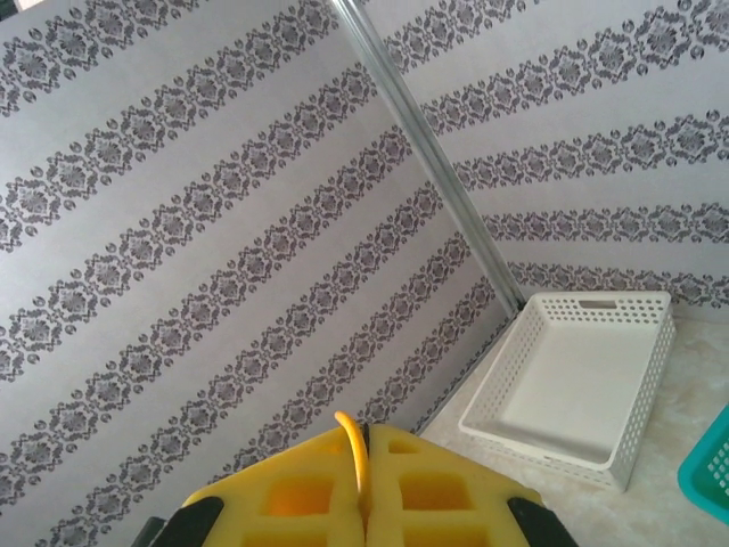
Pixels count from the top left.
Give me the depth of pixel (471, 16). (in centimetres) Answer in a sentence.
Pixel (471, 16) has a depth from the camera of 66.3 cm.
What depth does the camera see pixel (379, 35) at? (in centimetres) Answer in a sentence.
Looking through the camera, pixel (379, 35) is about 81.6 cm away.
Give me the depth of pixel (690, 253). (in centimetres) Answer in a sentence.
The distance between the lens and pixel (690, 253) is 67.7 cm.
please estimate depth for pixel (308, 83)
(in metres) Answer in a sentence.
The estimated depth of pixel (308, 83) from the camera is 0.789 m.
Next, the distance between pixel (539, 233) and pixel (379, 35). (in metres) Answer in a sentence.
A string stretched from pixel (539, 233) to pixel (379, 35) would measure 0.480 m.
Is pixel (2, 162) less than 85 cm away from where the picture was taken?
yes
